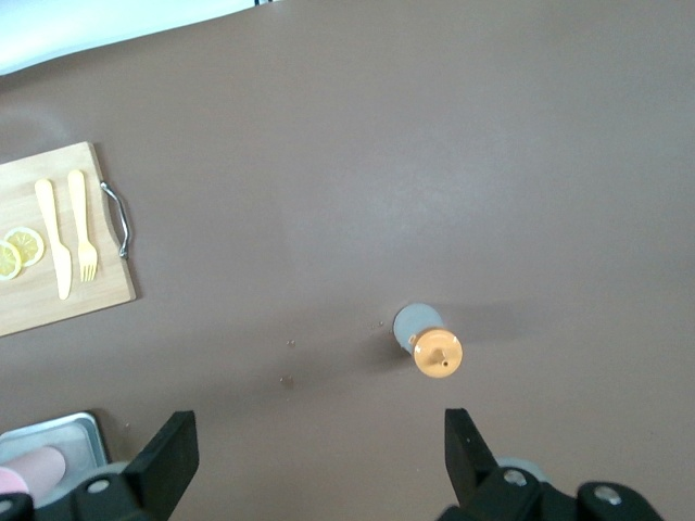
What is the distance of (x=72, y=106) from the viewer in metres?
0.611

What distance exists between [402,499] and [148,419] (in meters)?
0.399

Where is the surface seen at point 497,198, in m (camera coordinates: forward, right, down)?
(0.603, 0.212, -0.092)

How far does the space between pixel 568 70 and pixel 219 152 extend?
0.513m

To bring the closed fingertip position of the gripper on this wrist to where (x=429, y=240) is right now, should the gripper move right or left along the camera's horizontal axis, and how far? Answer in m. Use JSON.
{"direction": "right", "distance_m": 0.125}

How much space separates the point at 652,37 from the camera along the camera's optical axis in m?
0.588

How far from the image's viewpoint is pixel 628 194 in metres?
0.598

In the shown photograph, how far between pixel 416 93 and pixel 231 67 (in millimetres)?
269

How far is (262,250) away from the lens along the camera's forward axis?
0.614m

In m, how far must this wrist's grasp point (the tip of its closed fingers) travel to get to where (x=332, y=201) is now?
0.469

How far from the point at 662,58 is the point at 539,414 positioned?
539mm

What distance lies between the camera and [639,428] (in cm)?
61.2

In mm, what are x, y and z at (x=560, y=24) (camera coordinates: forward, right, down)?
(591, 299, -338)

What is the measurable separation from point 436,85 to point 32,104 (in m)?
0.591

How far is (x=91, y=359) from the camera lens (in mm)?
625

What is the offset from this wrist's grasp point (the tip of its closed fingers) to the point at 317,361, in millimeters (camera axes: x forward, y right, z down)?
(455, -37, 87)

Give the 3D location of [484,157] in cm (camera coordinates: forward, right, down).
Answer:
(60.1, 19.3, -15.0)

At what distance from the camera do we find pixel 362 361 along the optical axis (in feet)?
2.027

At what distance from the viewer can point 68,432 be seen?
58.8 cm

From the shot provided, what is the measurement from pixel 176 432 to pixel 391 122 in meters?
0.547

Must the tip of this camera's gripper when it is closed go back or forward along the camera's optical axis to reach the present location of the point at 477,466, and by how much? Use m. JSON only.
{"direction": "back", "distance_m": 0.050}

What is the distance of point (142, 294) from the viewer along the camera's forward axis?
62.0 centimetres
